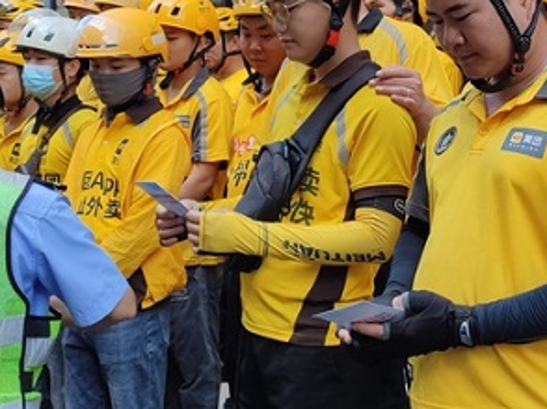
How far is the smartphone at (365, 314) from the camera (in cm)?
146.0
